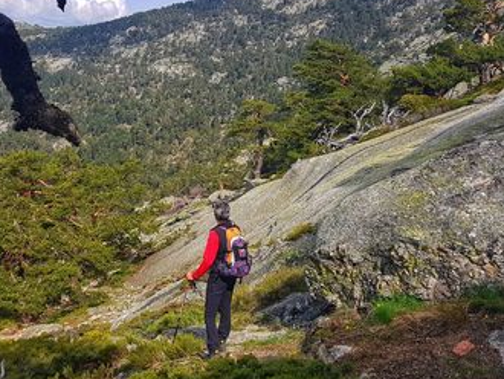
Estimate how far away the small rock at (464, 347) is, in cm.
748.4
